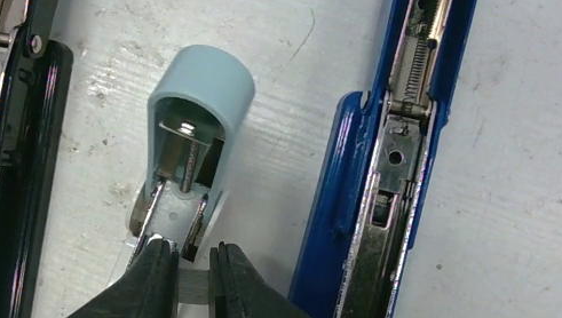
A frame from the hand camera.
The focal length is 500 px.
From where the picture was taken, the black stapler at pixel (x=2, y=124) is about 14.6 centimeters away.
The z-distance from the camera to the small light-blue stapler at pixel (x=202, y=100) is 12.0 centimeters.
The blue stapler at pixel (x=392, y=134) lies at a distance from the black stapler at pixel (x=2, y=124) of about 12.0 centimeters.
